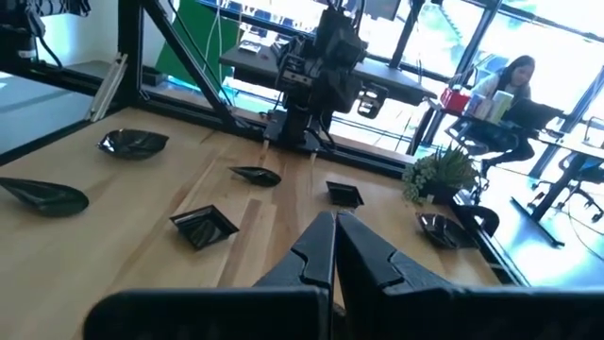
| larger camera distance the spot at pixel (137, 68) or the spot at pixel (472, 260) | The spot at pixel (137, 68). |
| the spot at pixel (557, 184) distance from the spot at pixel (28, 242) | 386.0 cm. |
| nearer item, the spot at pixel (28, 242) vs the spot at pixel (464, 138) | The spot at pixel (28, 242). |
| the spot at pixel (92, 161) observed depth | 45.2 cm. |
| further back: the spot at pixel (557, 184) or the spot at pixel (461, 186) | The spot at pixel (557, 184). |
